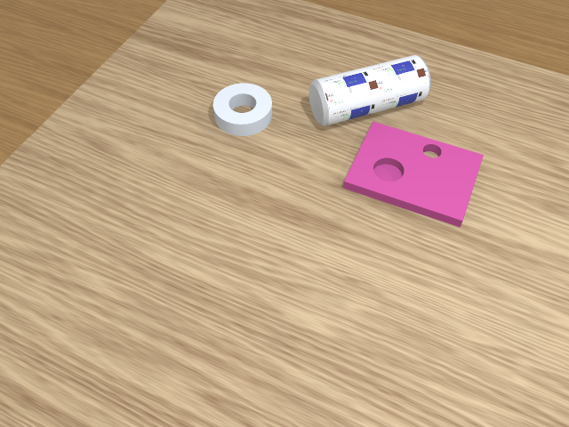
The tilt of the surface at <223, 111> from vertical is 90 deg.
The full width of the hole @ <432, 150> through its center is 2 cm.
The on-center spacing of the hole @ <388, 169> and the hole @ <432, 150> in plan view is 6 cm.
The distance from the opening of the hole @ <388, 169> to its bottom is 1 cm.
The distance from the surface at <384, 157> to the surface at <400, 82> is 9 cm.
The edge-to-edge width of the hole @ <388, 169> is 3 cm.
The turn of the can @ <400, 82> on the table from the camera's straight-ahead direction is 70 deg.
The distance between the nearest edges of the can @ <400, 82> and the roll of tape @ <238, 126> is 4 cm.
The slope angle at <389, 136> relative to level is 0 deg.
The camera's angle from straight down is 36 deg.
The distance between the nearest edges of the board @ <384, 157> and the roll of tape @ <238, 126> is 11 cm.
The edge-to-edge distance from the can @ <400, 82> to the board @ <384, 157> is 1 cm.
